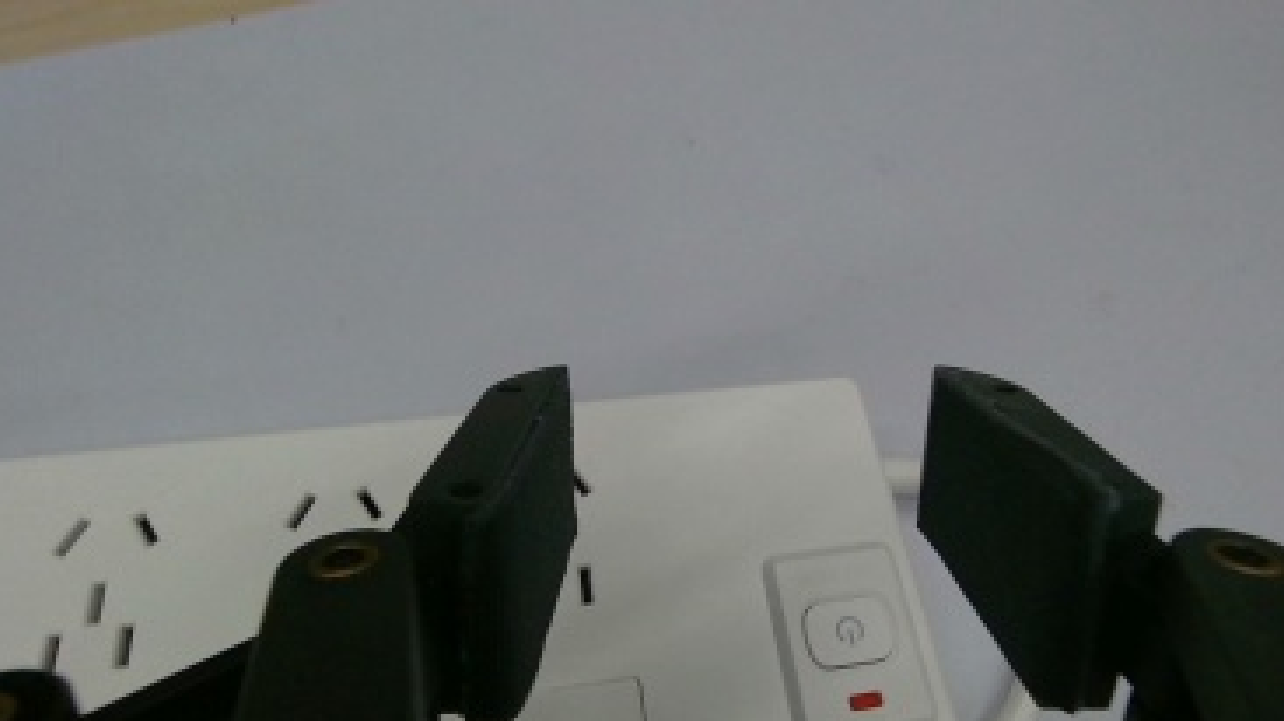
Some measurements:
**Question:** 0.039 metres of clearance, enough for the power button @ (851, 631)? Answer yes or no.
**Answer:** yes

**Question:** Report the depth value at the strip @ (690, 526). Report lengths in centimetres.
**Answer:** approximately 16.2 centimetres

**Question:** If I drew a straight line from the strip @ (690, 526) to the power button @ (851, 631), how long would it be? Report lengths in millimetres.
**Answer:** approximately 39 millimetres

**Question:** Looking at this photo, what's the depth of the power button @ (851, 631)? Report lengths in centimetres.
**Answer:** approximately 15.3 centimetres

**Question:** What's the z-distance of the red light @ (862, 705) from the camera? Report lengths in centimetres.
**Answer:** approximately 14.7 centimetres

